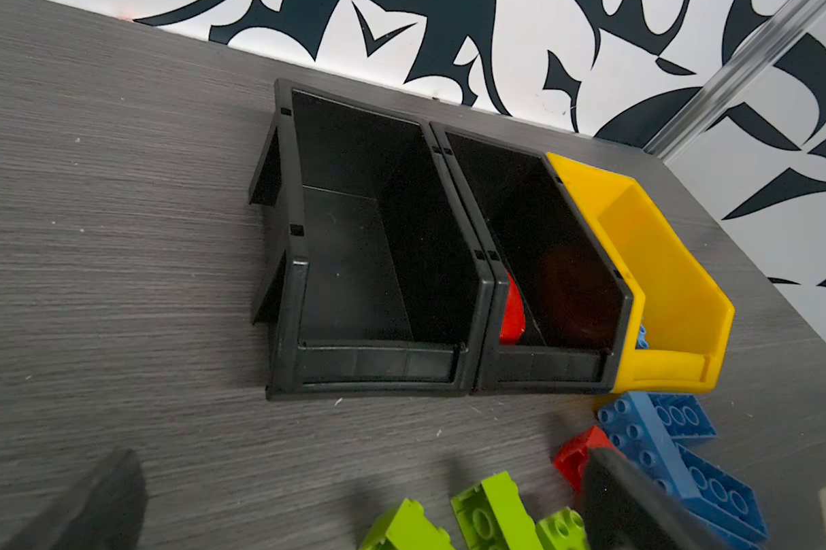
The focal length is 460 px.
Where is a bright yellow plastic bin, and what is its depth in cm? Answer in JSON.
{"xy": [683, 310], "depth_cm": 38.5}
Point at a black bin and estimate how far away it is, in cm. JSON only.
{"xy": [374, 290], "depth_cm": 33.0}
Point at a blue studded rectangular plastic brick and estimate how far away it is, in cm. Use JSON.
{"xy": [678, 409], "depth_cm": 33.9}
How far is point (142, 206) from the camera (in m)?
0.302
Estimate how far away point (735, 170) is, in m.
0.725
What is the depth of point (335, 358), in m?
0.239
